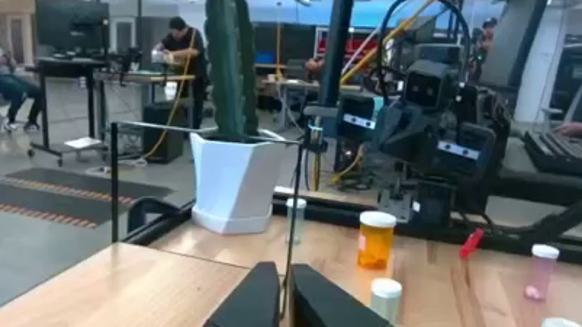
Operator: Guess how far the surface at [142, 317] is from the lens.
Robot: 33.4 centimetres
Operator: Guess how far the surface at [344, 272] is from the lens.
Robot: 46.5 centimetres
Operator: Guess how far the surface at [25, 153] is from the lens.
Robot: 313.4 centimetres
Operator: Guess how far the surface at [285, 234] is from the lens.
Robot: 53.9 centimetres
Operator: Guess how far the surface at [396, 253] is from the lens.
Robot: 51.2 centimetres
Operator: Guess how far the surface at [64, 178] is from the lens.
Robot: 272.8 centimetres
